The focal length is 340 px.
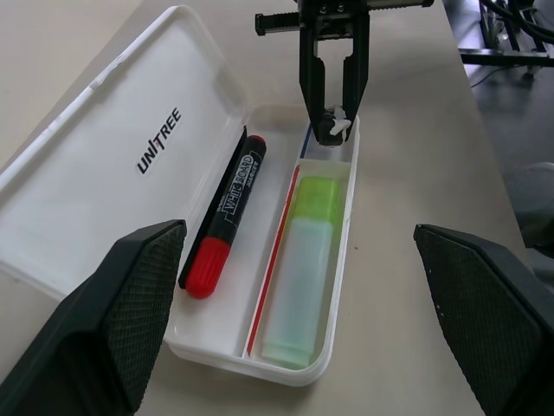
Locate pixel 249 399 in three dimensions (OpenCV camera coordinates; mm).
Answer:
(-13, 90, 161)

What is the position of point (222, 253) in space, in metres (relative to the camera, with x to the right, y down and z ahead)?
(-0.031, 0.026, 0.197)

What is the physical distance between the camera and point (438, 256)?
90mm

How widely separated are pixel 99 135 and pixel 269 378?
0.456 ft

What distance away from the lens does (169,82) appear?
19.7cm

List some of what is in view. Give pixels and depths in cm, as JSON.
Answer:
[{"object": "red marker", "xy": [224, 217], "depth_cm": 20.5}, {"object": "short green marker", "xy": [301, 264], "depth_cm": 19.3}]

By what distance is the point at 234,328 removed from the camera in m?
0.175

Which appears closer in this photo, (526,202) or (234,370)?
(234,370)

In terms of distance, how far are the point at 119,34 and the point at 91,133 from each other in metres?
0.343

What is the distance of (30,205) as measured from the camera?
0.131 m

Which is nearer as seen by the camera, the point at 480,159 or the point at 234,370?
the point at 234,370

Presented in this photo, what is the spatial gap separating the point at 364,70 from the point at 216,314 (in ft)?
0.554

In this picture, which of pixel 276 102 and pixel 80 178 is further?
pixel 276 102

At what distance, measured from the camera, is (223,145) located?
0.810 ft

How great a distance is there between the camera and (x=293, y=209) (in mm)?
217

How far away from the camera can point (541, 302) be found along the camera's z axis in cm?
6.0

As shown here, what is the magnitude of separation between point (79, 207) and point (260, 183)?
11.9 centimetres

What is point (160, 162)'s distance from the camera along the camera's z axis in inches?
7.51
